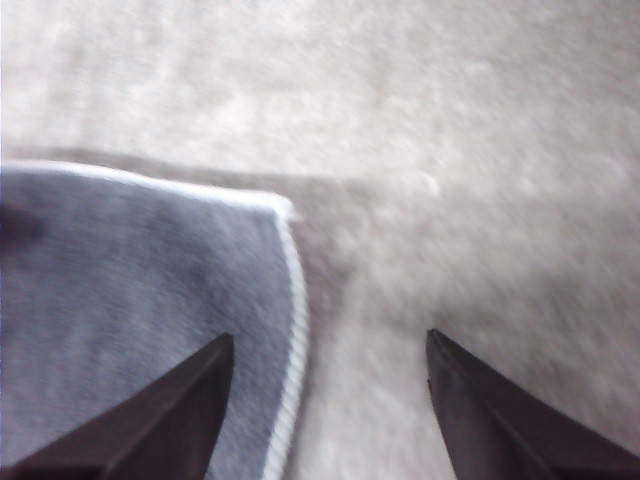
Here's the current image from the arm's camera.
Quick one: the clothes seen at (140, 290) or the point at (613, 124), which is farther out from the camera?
The clothes seen at (140, 290).
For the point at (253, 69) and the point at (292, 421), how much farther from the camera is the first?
3.5 centimeters.
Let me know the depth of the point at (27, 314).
26.0 centimeters.
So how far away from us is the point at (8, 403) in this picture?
26.0 centimeters.
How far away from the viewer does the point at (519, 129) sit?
12.1 centimeters.
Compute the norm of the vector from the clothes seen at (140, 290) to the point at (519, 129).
16.7 centimeters.
